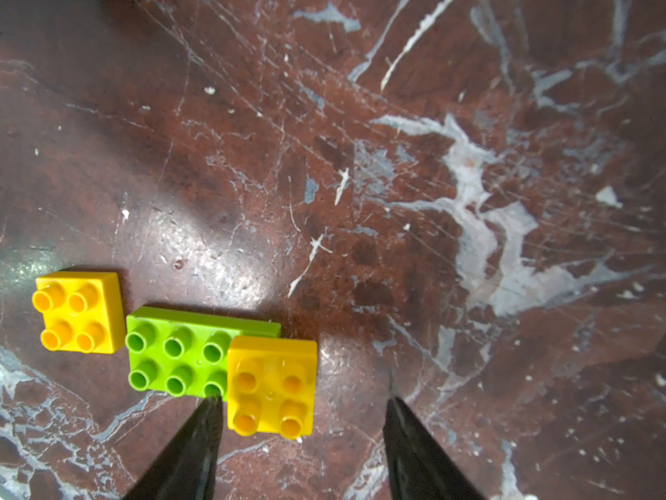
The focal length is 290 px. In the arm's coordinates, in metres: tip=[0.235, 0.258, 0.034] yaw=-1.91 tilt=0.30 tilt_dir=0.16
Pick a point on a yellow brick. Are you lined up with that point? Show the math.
Yellow brick: at (271, 387)
Where the gripper would land: (305, 395)
Gap right in the picture ~ -0.012 m
Gap up in the picture ~ 0.002 m
Picture right, in the arm's axes = (cos(yaw), sin(yaw)) = (cos(-1.91), sin(-1.91)) = (-0.333, -0.943)
Picture up, in the arm's axes = (-sin(yaw), cos(yaw)) = (0.943, -0.333)
Move = gap right * picture right + gap up * picture up = -0.012 * (-0.333, -0.943) + 0.002 * (0.943, -0.333) = (0.006, 0.011) m
New position = tip + move = (0.235, 0.258) + (0.006, 0.011) = (0.241, 0.269) m
Length of the move = sqrt(0.006**2 + 0.011**2) = 0.013 m
Lined up (within 0.02 m)? 0.013 < 0.02, so yes
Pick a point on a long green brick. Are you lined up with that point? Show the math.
Long green brick: at (182, 355)
Where the gripper would land: (305, 395)
Gap right in the picture ~ -0.050 m
Gap up in the picture ~ 0.004 m
Picture right, in the arm's axes = (cos(yaw), sin(yaw)) = (cos(-1.91), sin(-1.91)) = (-0.333, -0.943)
Picture up, in the arm's axes = (-sin(yaw), cos(yaw)) = (0.943, -0.333)
Move = gap right * picture right + gap up * picture up = -0.050 * (-0.333, -0.943) + 0.004 * (0.943, -0.333) = (0.020, 0.046) m
New position = tip + move = (0.235, 0.258) + (0.020, 0.046) = (0.255, 0.304) m
Length of the move = sqrt(0.020**2 + 0.046**2) = 0.050 m
Lined up (within 0.02 m)? 0.050 >= 0.02, so no
